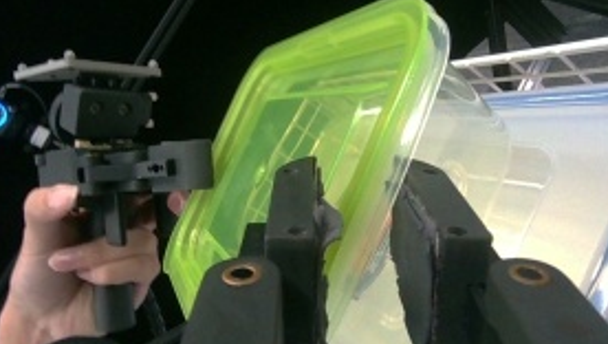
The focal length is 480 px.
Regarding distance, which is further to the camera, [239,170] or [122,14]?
[122,14]

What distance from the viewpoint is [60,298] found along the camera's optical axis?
298 millimetres

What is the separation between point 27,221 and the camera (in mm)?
271

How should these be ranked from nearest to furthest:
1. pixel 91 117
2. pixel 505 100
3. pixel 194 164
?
pixel 505 100
pixel 194 164
pixel 91 117

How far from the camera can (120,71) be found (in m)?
0.293

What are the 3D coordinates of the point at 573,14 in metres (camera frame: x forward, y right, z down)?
(1.545, 0.890, -0.519)

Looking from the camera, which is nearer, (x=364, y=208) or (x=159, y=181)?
(x=364, y=208)

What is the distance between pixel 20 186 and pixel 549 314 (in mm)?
1194

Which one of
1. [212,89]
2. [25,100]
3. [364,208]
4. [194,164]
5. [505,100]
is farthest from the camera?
[212,89]

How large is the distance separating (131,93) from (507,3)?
1384 millimetres

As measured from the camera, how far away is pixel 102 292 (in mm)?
290

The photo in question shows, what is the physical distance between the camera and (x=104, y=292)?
0.950 ft

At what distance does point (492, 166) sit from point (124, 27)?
1.095 metres

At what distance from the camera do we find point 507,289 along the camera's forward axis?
0.209 ft

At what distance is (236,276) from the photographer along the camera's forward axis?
2.79 inches

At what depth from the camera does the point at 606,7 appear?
1.266m

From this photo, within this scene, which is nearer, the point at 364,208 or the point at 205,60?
the point at 364,208

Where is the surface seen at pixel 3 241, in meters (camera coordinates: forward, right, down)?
(1.062, -0.659, 0.152)

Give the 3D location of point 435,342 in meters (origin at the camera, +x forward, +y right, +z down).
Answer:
(0.078, 0.022, 0.028)

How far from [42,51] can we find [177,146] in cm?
98.0

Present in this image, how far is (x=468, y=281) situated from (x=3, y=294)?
4.022 ft

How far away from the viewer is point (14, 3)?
3.292 feet

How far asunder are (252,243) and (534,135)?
3.90 inches
